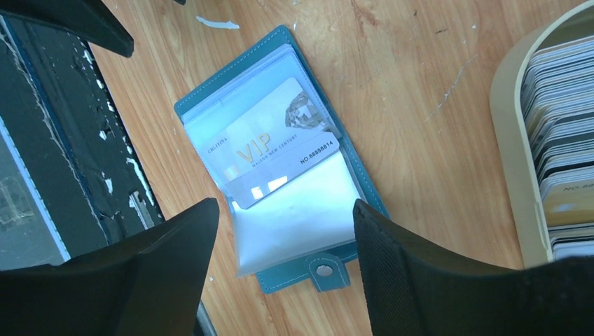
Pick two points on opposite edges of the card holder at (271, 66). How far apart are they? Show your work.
Physical size ~ 16.3 cm
Edge pixels: (222, 68), (336, 288)
Size in the image = sqrt((336 - 222)**2 + (288 - 68)**2) = 248 px
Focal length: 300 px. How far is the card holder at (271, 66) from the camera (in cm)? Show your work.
Distance from the camera = focal length * physical size / size in the image = 300 * 16.3 / 248 = 19.7 cm
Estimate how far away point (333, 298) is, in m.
0.23
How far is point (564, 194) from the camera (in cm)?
14.3
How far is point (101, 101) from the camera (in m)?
0.25
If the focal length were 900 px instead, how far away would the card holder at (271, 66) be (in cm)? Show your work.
Distance from the camera = focal length * physical size / size in the image = 900 * 16.3 / 248 = 59.2 cm
